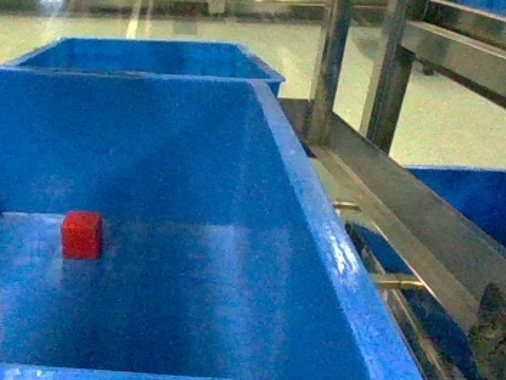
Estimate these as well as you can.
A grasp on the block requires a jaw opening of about 1.6 inches.
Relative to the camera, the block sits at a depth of 21.9 inches.
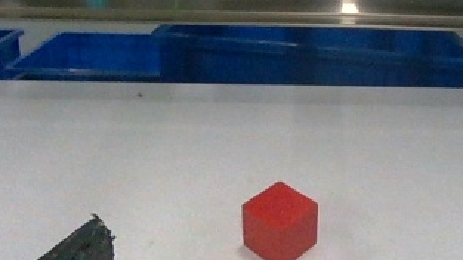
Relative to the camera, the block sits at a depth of 14.3 inches.
